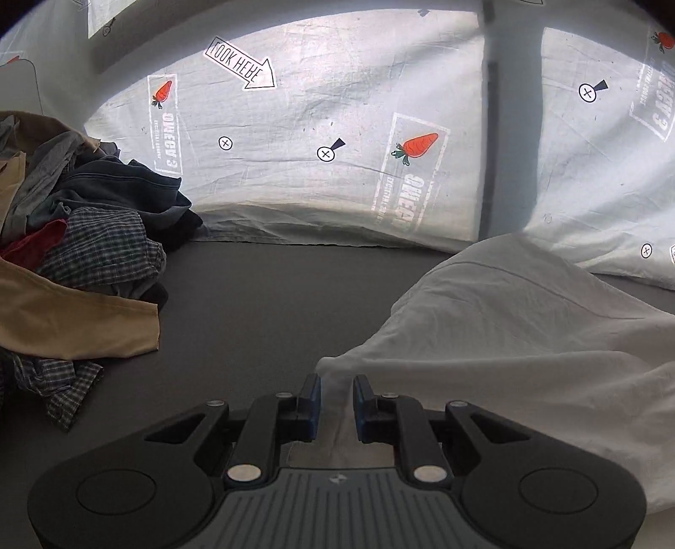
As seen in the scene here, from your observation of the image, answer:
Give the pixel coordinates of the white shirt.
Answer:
(527, 330)

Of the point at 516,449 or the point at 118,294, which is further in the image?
the point at 118,294

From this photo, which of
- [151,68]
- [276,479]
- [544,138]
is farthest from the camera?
[151,68]

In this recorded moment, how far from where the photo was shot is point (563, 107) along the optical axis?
0.27m

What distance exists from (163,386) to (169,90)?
508mm

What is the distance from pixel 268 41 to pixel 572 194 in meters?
0.49

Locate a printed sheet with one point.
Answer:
(295, 127)

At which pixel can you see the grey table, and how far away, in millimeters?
[253,304], 393 millimeters

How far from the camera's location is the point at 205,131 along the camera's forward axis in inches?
18.31

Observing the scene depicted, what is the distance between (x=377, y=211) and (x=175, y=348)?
35.8 cm

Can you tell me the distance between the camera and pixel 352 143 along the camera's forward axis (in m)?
0.42

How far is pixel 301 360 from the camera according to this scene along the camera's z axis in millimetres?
310

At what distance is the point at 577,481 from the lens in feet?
0.15

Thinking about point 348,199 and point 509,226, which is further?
point 348,199

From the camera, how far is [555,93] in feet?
0.85

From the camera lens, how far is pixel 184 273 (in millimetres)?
484

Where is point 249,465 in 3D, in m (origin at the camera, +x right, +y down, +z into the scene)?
(-0.020, 0.036, 0.063)

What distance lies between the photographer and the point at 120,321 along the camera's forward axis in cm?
34.4

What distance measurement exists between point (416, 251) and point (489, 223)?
0.397ft

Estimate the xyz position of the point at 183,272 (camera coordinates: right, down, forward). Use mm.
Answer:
(-256, -59, 484)
